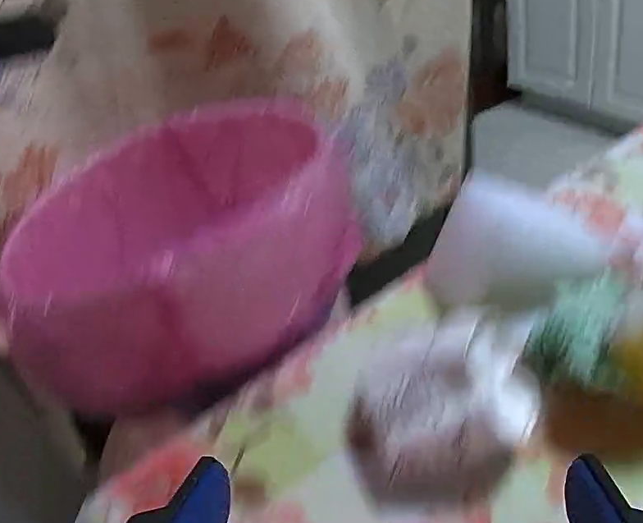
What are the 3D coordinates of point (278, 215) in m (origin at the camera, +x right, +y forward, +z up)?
(-0.020, 0.237, 0.022)

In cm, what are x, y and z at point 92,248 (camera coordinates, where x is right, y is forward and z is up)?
(-19.6, 40.2, 1.6)

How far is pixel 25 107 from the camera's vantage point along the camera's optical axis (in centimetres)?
34.3

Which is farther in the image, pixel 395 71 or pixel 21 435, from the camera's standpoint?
pixel 395 71

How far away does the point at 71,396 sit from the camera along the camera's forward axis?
0.863 ft

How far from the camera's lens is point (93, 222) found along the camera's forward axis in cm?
40.1

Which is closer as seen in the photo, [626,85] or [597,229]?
[597,229]

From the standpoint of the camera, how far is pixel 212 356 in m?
0.248

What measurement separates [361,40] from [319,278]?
33.5 cm

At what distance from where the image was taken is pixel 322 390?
9.93 inches

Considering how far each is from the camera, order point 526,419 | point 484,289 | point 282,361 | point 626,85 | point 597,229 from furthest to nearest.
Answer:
1. point 626,85
2. point 597,229
3. point 282,361
4. point 484,289
5. point 526,419

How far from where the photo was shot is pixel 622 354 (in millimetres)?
170

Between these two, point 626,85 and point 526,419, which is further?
point 626,85

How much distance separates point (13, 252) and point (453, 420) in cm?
30.3

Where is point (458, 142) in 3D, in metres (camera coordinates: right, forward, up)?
(0.184, 0.669, 0.168)

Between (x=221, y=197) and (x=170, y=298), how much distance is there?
239mm

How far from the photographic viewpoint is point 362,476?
0.209 meters

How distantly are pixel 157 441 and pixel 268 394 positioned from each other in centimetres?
6.9

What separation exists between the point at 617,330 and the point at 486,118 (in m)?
1.893

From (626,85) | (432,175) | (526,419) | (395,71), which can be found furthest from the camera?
(626,85)

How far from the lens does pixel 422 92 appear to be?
595mm

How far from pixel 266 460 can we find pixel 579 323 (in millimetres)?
159

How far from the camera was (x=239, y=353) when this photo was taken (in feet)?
0.840
